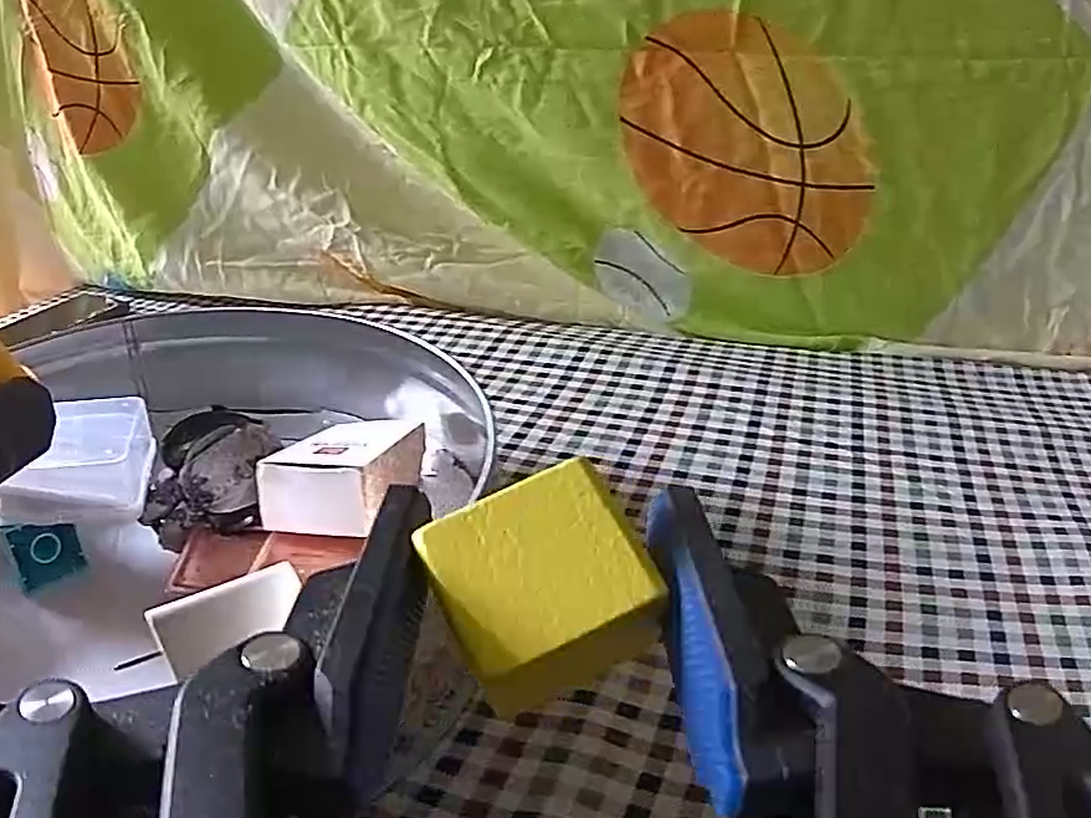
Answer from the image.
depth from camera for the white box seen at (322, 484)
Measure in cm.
24.6 cm.
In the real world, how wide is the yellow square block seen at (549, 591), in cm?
2.8 cm.
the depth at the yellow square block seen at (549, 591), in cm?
9.7 cm.
